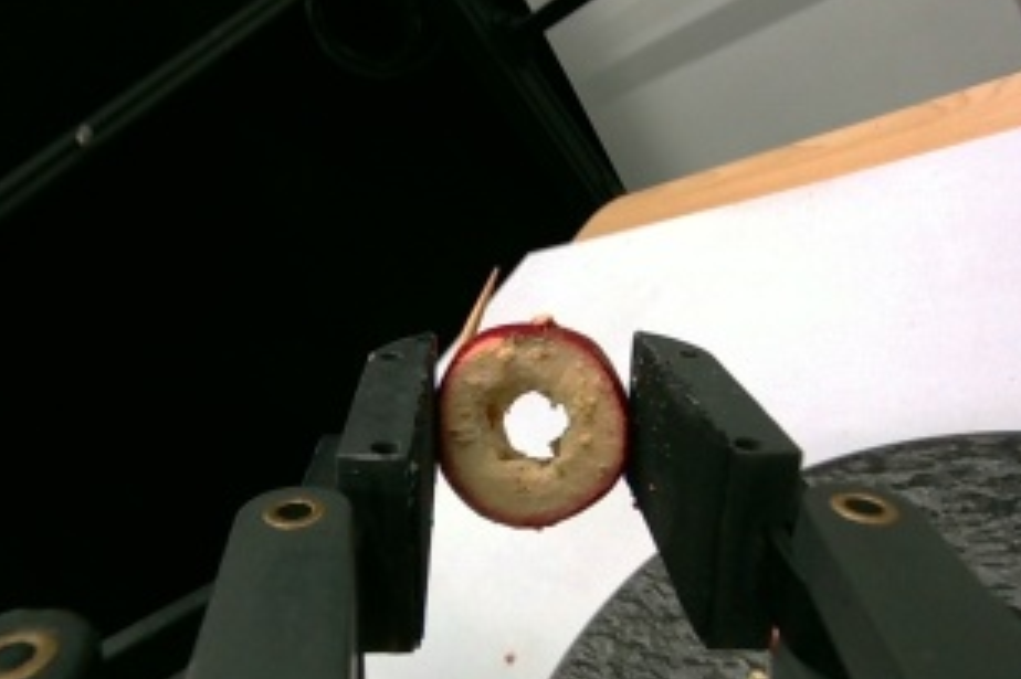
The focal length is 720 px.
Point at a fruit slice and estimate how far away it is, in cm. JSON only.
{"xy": [525, 359], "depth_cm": 9.1}
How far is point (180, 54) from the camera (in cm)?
122.4
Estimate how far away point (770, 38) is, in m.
1.356
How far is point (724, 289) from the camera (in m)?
0.370
